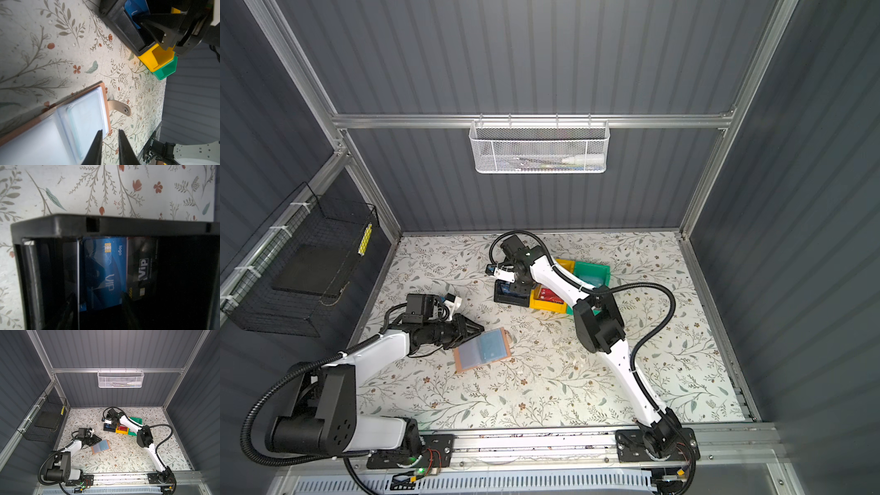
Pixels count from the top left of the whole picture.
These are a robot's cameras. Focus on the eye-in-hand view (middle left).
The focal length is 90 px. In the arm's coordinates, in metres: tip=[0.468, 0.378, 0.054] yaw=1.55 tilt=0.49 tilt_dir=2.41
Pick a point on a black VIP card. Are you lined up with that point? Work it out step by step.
Black VIP card: pixel (141, 267)
Going straight down, the gripper lands at: (91, 280)
Offset right in the image ≈ 0.065 m
Offset up in the image ≈ 0.019 m
Image right, in the arm's axes = (cos(yaw), sin(yaw)) = (cos(1.55), sin(1.55)) = (0.021, 1.000)
Image up, in the arm's axes = (-sin(yaw), cos(yaw)) = (-1.000, 0.021)
Move = offset right × image right + offset up × image up = 0.065 × (0.021, 1.000) + 0.019 × (-1.000, 0.021) = (-0.018, 0.065) m
Goal = tip + move = (0.468, 0.378) + (-0.018, 0.065) = (0.450, 0.443) m
Distance to move = √((-0.018)² + 0.065²) = 0.067 m
Lined up (within 0.02 m)? 0.067 ≥ 0.02, so no
